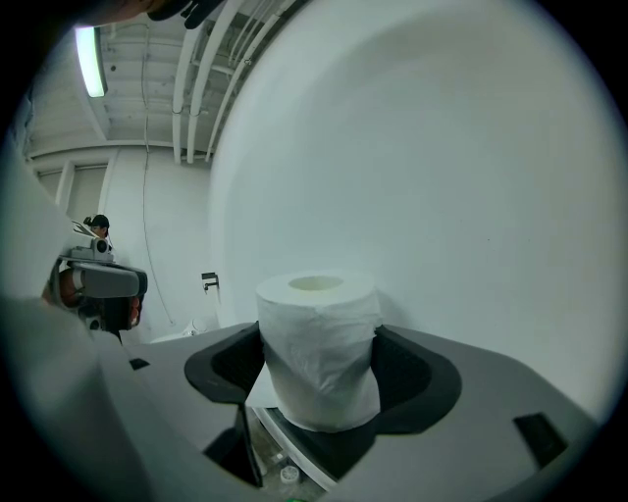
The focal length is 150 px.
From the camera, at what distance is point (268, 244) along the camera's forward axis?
28.8 centimetres

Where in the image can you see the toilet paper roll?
(319, 343)

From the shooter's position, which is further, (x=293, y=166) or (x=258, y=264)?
(x=258, y=264)

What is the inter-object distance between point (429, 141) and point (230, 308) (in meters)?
0.901

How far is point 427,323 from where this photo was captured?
9.1 cm

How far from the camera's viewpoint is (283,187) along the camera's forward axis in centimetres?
24.4

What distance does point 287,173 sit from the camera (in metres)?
0.232

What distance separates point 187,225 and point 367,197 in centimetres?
235.7

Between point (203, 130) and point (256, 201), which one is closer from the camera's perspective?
point (256, 201)

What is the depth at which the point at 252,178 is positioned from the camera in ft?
1.194

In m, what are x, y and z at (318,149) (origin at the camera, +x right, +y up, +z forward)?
(0.003, 0.137, 0.177)

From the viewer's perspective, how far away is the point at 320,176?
0.579 ft

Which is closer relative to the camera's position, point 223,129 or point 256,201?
point 256,201

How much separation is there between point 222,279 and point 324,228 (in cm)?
88.7

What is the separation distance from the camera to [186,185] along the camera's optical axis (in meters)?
1.620

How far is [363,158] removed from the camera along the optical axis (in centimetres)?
13.0

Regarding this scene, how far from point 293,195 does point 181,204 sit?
2.340 m

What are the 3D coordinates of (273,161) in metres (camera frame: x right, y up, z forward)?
(-0.088, 0.186, 0.274)
